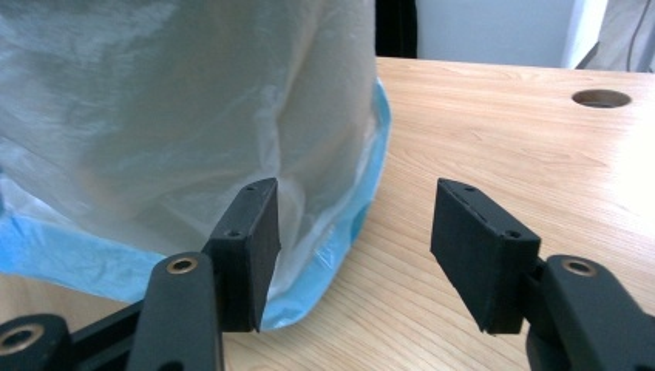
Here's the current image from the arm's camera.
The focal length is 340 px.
Query: I'd like the distance from the camera to the spot at [288, 138]. No need to be exact. Tell me briefly.
Result: Approximately 172 mm.
Query: depth of the spot at [206, 279]
No need to be exact. Tell me briefly.
Result: Around 64 mm.
Query: Estimate how far from the lens the spot at [113, 110] is. No need to be exact. Tell me briefly.
Result: Approximately 135 mm.
Query: Which one's further back, the spot at [258, 306] or the spot at [595, 102]? Answer in a sentence.
Result: The spot at [595, 102] is deeper.
Query: Which is further off, the spot at [451, 42] or the spot at [104, 71]? Tell me briefly.
Result: Probably the spot at [451, 42].
Query: Based on this photo, what's the distance between the spot at [113, 110] and the spot at [104, 71]? No need to be exact. Answer in a sentence.
Result: That's roughly 15 mm.
